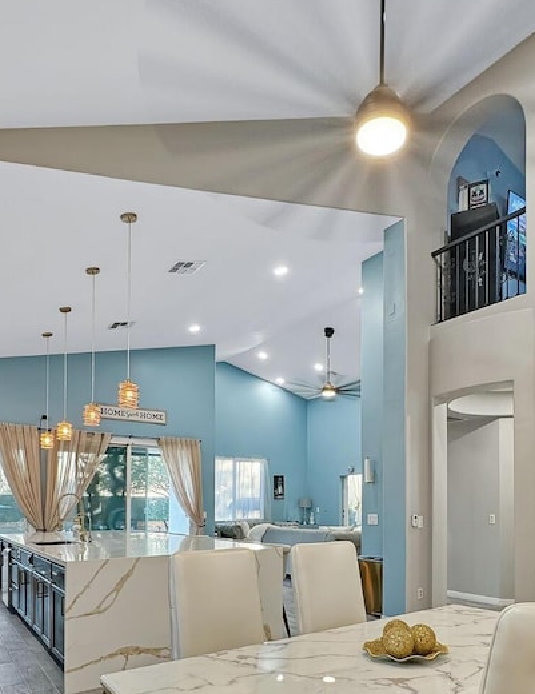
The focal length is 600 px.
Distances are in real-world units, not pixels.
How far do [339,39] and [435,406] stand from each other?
2.87 metres

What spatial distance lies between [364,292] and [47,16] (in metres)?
4.00

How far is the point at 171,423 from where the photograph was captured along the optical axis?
31.6 feet

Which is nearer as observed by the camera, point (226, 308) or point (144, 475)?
point (226, 308)

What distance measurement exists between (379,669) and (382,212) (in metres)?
4.08

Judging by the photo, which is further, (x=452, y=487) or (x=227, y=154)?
(x=452, y=487)

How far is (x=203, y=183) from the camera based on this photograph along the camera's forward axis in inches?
177

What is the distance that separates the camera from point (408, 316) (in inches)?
204

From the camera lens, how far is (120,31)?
3.07m

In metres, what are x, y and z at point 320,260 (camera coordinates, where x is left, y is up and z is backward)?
(-0.55, 0.86, -6.23)

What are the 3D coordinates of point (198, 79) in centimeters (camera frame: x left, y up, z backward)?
(41, 158, -380)

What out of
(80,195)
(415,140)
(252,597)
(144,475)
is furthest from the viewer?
(144,475)

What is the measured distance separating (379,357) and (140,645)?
335 centimetres

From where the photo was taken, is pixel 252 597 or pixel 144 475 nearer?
pixel 252 597

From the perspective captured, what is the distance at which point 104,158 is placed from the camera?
4156mm

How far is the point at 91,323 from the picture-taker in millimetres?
7304

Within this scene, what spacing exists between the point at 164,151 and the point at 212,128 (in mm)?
450

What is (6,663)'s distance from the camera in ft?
14.4

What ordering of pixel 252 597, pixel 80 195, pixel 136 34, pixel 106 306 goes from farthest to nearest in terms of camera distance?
pixel 106 306
pixel 80 195
pixel 136 34
pixel 252 597

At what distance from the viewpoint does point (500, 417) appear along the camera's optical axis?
22.4 ft

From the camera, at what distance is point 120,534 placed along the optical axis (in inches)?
257

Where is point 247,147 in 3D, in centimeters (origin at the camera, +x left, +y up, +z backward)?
(14, 149, -475)

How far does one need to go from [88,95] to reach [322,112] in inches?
73.2
